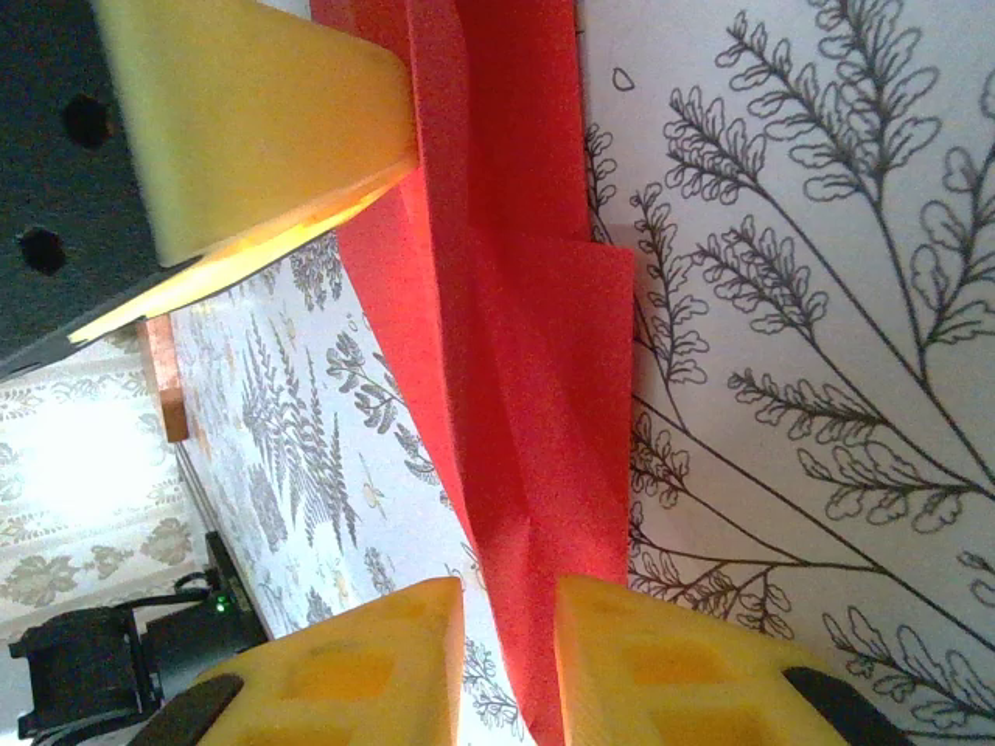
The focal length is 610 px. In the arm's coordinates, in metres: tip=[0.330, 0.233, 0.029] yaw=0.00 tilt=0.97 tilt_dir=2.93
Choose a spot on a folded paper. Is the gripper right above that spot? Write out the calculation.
Folded paper: pixel (515, 311)
Going straight down, the gripper lands at: (583, 570)
Gap right in the picture ≈ -0.014 m
Gap up in the picture ≈ 0.042 m
Picture right, in the arm's axes = (cos(yaw), sin(yaw)) = (cos(0.00), sin(0.00)) = (1.000, 0.000)
Picture up, in the arm's axes = (-sin(yaw), cos(yaw)) = (0.000, 1.000)
Move = gap right * picture right + gap up * picture up = -0.014 * (1.000, 0.000) + 0.042 * (0.000, 1.000) = (-0.014, 0.042) m
Target = tip + move = (0.330, 0.233) + (-0.014, 0.042) = (0.316, 0.275) m
Length of the move = sqrt((-0.014)^2 + 0.042^2) = 0.044 m
Lined up (within 0.02 m)? 0.044 >= 0.02, so no
